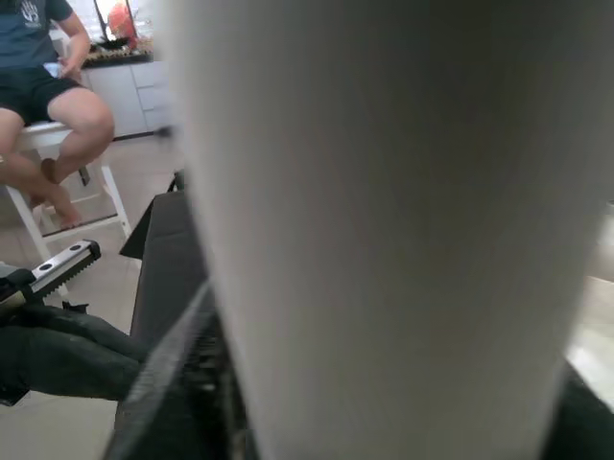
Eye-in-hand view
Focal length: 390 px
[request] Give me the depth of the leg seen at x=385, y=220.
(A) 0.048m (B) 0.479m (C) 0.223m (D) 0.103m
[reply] A
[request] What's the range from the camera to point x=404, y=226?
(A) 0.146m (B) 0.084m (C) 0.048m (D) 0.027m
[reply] C
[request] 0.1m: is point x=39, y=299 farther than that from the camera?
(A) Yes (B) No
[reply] A
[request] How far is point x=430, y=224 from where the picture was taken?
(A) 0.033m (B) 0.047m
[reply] B
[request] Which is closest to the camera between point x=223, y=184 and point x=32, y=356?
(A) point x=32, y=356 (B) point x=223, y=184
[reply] B
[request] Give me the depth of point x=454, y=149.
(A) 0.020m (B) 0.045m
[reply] B
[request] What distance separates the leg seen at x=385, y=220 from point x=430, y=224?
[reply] 0.005m.
